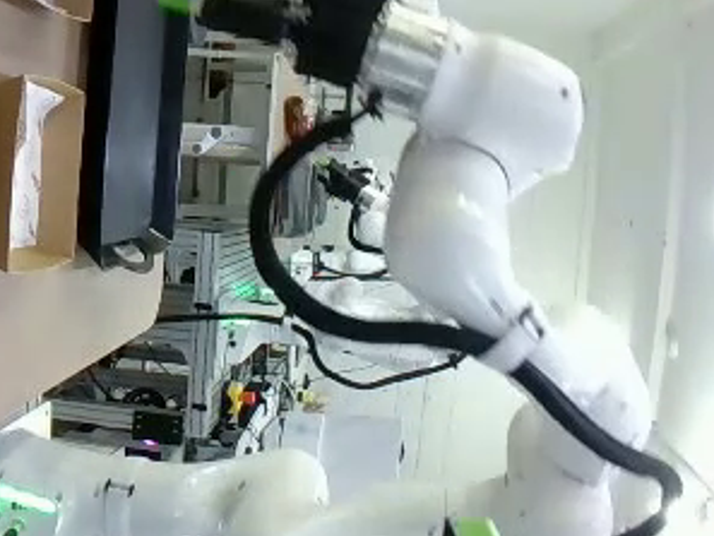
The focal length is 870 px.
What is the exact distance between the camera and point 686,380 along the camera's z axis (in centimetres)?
397.1

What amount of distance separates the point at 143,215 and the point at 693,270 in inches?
142.54

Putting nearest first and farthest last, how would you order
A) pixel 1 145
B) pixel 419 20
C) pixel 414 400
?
1. pixel 1 145
2. pixel 419 20
3. pixel 414 400

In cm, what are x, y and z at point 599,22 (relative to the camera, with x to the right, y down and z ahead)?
(154.0, -148.8, 513.5)

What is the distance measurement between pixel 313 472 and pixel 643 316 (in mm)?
3864

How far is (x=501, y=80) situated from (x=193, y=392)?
1.97 meters

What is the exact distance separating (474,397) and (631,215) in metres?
1.38

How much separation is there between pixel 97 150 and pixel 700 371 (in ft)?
11.94

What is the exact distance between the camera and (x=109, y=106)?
0.76 metres

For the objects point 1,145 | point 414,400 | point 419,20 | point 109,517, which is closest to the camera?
point 1,145

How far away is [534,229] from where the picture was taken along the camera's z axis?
5.17 meters

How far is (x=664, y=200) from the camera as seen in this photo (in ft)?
15.18

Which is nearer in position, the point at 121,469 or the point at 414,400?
the point at 121,469

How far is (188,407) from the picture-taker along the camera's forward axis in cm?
248.4

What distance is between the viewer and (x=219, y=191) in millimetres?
3061

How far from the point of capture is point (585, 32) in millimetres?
5228

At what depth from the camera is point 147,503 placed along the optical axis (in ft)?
3.21

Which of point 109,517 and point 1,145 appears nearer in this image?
point 1,145

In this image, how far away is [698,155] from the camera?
13.485 ft

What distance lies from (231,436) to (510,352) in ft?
6.69

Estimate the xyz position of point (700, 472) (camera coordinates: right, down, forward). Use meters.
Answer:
(1.568, 0.898, 3.655)

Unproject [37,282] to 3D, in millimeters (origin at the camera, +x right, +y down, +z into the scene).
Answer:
(-267, 13, 697)

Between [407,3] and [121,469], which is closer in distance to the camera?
[407,3]
